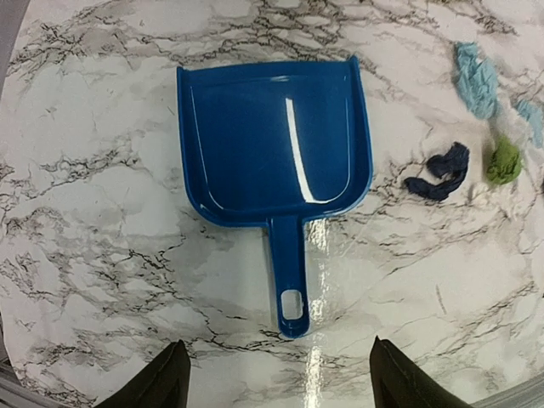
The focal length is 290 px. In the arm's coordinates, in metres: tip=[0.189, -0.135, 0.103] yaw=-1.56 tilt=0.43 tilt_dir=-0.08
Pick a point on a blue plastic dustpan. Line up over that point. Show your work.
Blue plastic dustpan: pixel (276, 155)
Spot straight below the gripper: (275, 294)
Error right in the image ≈ 0.003 m
Error up in the image ≈ 0.089 m
Image right, in the arm's axes = (cos(yaw), sin(yaw)) = (cos(-1.56), sin(-1.56)) = (0.011, -1.000)
Image up, in the arm's axes = (-sin(yaw), cos(yaw)) = (1.000, 0.011)
Move = error right × image right + error up × image up = 0.003 × (0.011, -1.000) + 0.089 × (1.000, 0.011) = (0.089, -0.002) m
Target = tip + move = (0.189, -0.135) + (0.089, -0.002) = (0.278, -0.137) m
Length of the move = √(0.089² + (-0.002)²) = 0.089 m
Lined up to begin with (within 0.02 m)? 0.089 ≥ 0.02, so no
